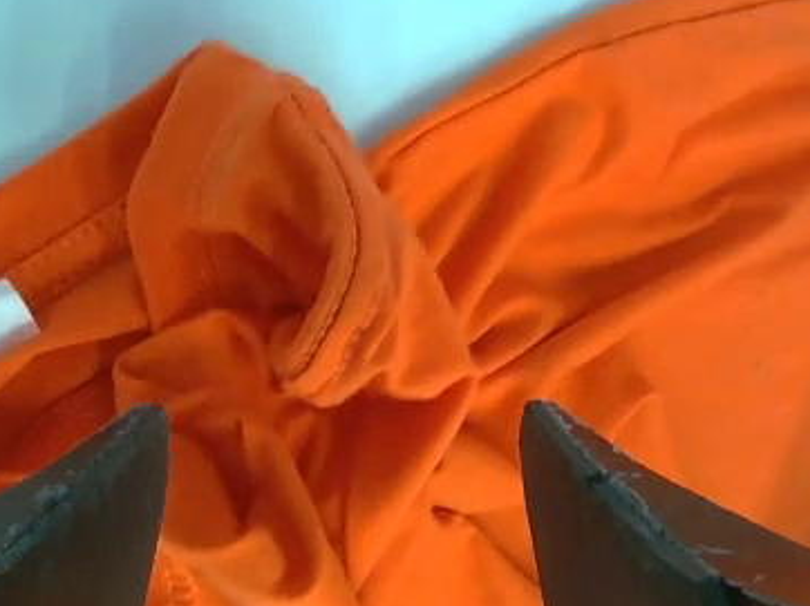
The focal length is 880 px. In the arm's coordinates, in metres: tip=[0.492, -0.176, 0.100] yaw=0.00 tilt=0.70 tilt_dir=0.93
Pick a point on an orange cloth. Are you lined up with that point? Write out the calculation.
Orange cloth: at (739, 220)
Going straight down, the gripper lands at: (230, 319)
Error right in the image ≈ 0.183 m
Error up in the image ≈ -0.001 m
Image right, in the arm's axes = (cos(yaw), sin(yaw)) = (cos(0.00), sin(0.00)) = (1.000, 0.000)
Image up, in the arm's axes = (-sin(yaw), cos(yaw)) = (0.000, 1.000)
Move = error right · image right + error up · image up = 0.183 · (1.000, 0.000) + (-0.001) · (0.000, 1.000) = (0.183, -0.001) m
Goal = tip + move = (0.492, -0.176) + (0.183, -0.001) = (0.675, -0.177) m
Length of the move = √(0.183² + (-0.001)²) = 0.183 m
Lined up (within 0.02 m)? 0.183 ≥ 0.02, so no
